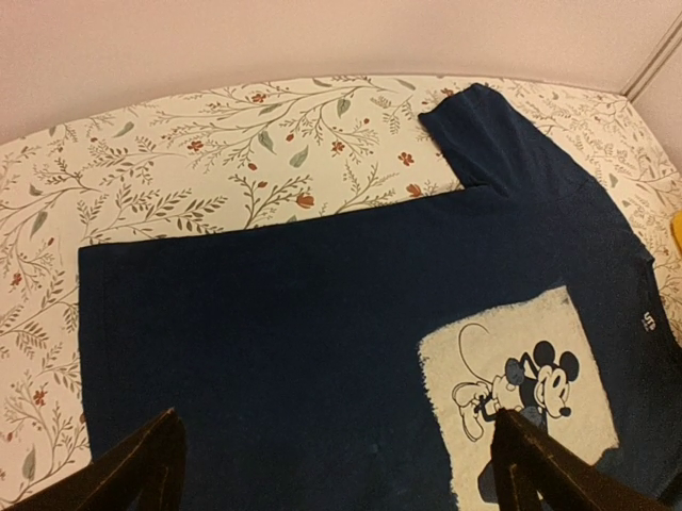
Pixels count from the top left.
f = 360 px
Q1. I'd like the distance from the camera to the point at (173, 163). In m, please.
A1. 0.320

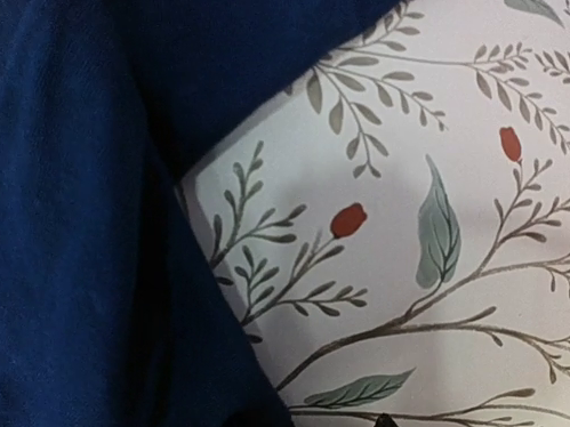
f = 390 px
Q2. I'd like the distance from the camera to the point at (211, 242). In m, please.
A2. 0.096

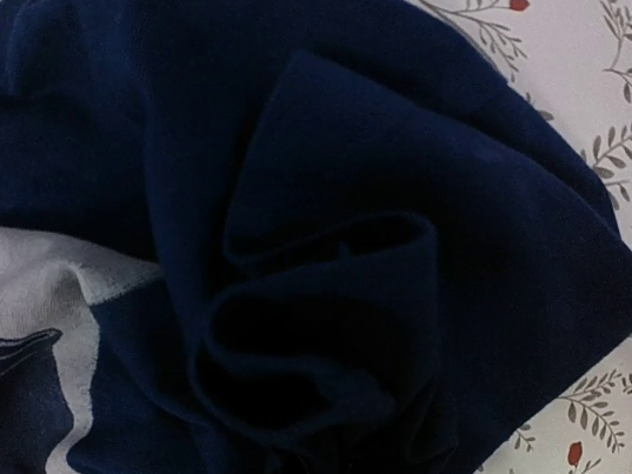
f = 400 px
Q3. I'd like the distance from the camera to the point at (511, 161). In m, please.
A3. 0.089

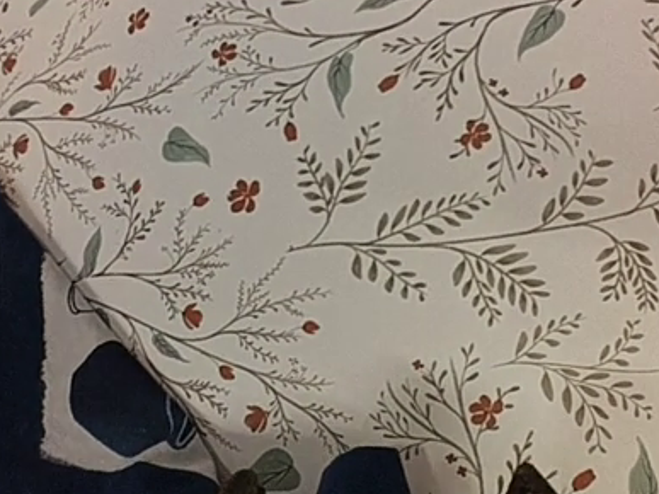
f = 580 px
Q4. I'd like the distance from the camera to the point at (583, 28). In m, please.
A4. 0.230

